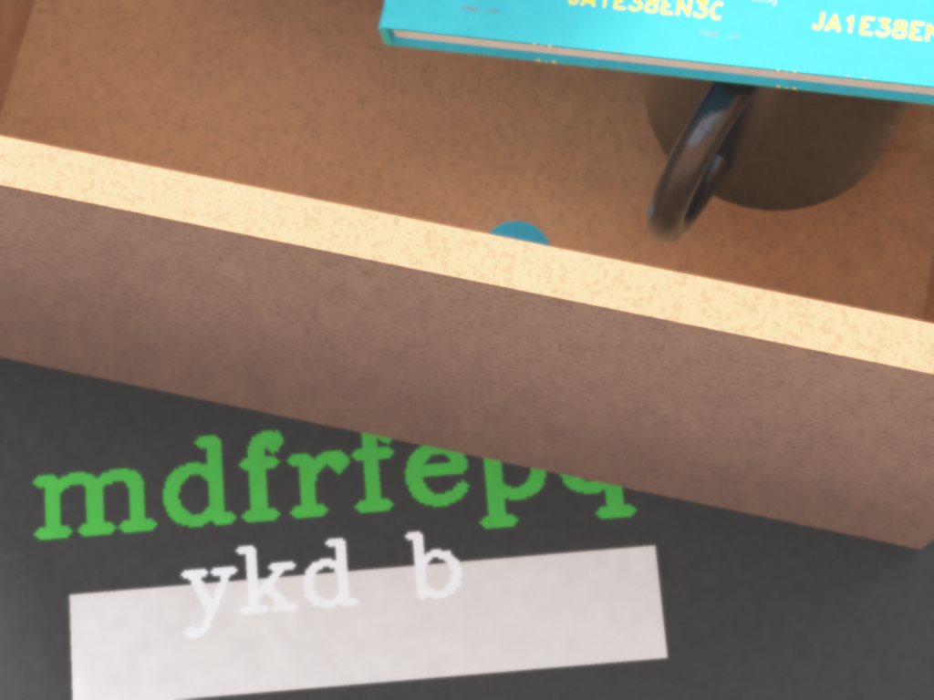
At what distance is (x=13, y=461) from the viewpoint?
1.867 feet

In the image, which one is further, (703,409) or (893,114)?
(893,114)

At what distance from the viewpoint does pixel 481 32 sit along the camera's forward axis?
0.481 meters

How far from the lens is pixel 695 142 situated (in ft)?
1.626

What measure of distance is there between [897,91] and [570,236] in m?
0.137

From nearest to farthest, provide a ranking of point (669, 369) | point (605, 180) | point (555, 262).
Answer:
point (555, 262) → point (669, 369) → point (605, 180)

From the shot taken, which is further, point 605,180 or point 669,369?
point 605,180

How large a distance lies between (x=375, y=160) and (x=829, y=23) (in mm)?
167

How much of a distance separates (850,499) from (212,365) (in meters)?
0.173

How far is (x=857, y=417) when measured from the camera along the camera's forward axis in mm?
441

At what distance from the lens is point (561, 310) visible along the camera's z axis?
411 millimetres

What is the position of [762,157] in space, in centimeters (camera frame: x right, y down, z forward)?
(8.1, -5.3, 54.4)

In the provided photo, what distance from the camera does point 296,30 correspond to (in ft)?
1.969

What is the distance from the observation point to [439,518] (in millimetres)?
563

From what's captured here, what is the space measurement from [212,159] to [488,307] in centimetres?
19.3

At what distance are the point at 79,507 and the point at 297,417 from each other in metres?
0.067

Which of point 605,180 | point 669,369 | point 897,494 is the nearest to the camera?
point 669,369

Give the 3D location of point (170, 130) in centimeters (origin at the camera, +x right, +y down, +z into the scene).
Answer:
(-8.9, -6.6, 59.2)

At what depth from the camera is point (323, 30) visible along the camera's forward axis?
600 millimetres

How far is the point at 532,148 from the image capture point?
589mm

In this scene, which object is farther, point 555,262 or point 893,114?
point 893,114

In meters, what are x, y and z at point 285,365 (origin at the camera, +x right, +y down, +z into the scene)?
(-0.047, 0.004, 0.511)

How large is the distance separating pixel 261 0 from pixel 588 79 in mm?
103
